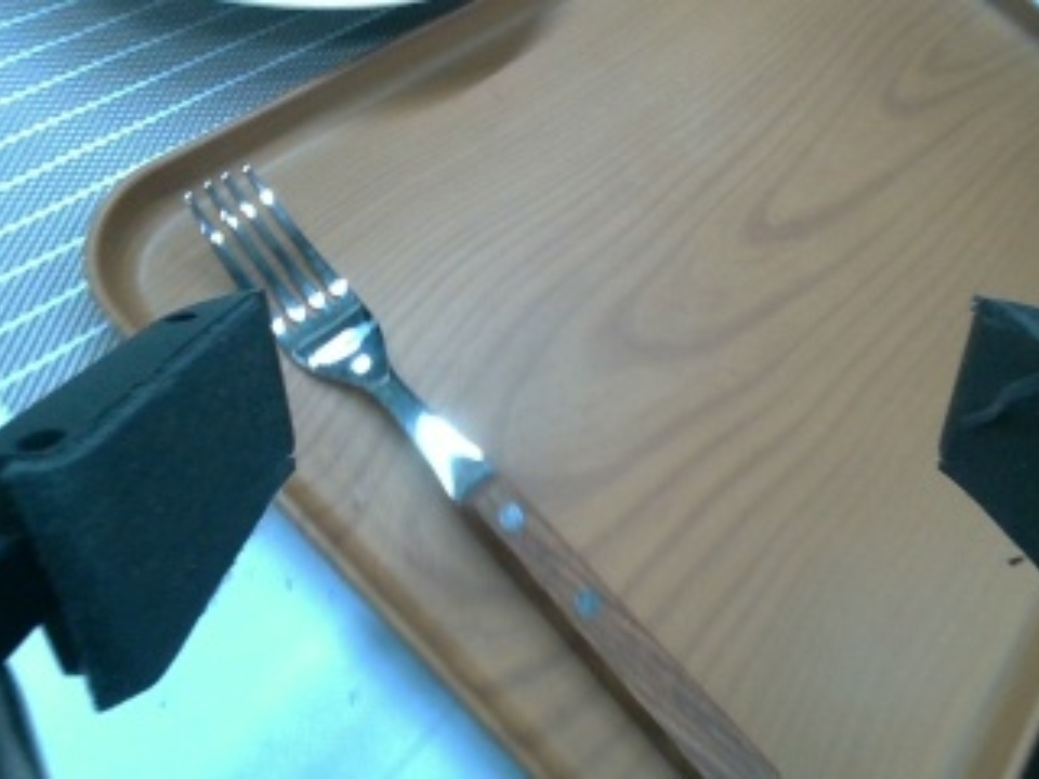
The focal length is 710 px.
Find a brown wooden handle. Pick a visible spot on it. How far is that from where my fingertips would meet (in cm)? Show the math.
Where the fingertips would meet: pixel (599, 359), depth: about 10.8 cm
Brown wooden handle: pixel (696, 731), depth: about 16.8 cm
Ahead = object depth - fingertip depth = 16.8 - 10.8 = 6.0 cm
Right of the fingertips: about 2.6 cm
Down from the fingertips: about 8.7 cm
Total distance = sqrt(ahead^2 + right^2 + down^2) = sqrt(6.0^2 + 2.6^2 + 8.7^2) = 10.9 cm
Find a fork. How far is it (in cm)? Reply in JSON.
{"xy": [326, 329], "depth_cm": 18.6}
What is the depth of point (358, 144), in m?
0.21
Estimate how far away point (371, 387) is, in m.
0.18
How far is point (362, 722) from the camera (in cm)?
15.6
